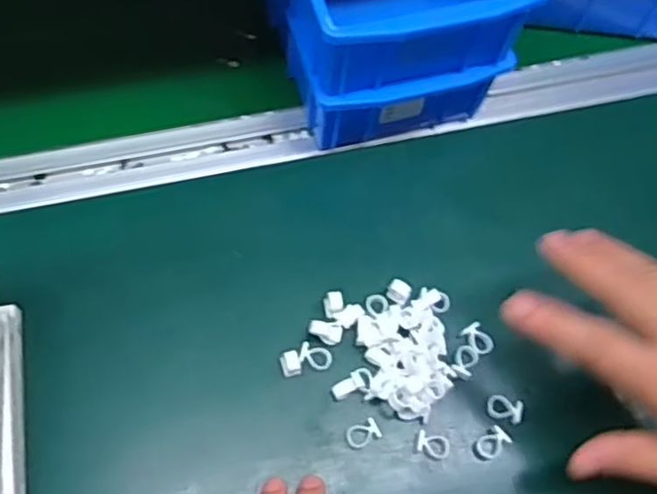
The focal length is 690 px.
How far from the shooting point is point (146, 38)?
2.121 feet

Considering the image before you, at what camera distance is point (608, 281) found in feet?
1.144

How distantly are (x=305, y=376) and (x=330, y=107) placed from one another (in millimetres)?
161

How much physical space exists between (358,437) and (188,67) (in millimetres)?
429

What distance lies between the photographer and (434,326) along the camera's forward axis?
412mm

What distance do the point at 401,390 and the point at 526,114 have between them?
251 mm

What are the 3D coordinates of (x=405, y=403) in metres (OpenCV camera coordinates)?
(0.042, 0.087, 0.385)

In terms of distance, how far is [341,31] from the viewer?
1.180 ft

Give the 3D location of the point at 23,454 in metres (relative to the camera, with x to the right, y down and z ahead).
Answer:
(-0.161, 0.110, 0.362)

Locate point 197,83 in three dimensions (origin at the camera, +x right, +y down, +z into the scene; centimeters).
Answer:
(-13.1, -16.3, 67.9)

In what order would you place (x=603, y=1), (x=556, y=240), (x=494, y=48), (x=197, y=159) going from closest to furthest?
(x=556, y=240) → (x=494, y=48) → (x=197, y=159) → (x=603, y=1)

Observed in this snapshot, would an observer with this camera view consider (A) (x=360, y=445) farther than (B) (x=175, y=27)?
No

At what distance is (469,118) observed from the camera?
49.2 cm

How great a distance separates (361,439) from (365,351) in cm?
5.0

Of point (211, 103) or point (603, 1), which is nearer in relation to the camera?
point (603, 1)

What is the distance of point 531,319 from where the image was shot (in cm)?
34.1

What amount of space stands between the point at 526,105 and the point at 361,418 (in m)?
0.273

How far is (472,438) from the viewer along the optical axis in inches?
15.63

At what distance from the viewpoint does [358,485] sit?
38.3 cm

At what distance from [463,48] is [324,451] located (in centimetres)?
24.7

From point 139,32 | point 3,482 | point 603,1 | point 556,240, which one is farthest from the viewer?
point 139,32

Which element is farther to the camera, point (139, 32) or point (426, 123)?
point (139, 32)

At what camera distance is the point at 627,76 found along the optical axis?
0.553 m
